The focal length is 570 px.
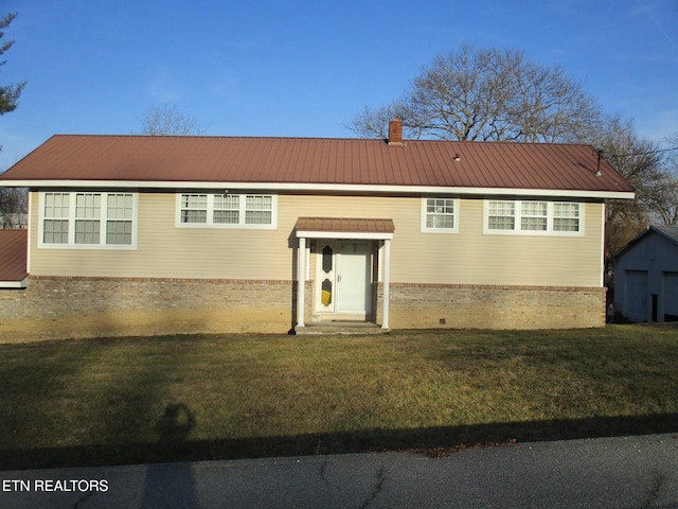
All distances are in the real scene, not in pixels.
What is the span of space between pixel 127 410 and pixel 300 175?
8.49 meters

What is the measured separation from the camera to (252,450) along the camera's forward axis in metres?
5.67

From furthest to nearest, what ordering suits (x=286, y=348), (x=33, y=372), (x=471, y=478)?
(x=286, y=348) > (x=33, y=372) > (x=471, y=478)

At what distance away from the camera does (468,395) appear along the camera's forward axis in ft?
23.1

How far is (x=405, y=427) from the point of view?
20.0 feet

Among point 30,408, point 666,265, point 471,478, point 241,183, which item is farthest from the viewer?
point 666,265

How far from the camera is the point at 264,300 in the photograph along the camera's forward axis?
14.1m

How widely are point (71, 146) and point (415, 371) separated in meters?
12.8

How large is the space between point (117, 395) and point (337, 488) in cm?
408

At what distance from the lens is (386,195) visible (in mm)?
14203

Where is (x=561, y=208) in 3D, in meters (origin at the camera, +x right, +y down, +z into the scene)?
(5.56, -1.15, 14.26)

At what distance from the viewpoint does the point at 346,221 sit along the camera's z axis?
14.0m

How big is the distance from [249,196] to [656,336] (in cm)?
966

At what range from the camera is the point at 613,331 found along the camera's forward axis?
12.9 m

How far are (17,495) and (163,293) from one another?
9.83m

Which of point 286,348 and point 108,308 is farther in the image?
point 108,308

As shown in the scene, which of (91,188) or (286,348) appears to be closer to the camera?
(286,348)

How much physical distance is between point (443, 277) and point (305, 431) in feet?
28.4

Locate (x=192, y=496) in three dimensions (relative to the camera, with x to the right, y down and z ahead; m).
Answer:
(-1.13, 1.86, 4.40)

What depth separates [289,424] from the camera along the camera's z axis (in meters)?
6.22

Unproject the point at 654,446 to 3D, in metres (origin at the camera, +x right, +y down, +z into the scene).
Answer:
(2.84, 1.73, 5.16)

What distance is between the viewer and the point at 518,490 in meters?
4.38
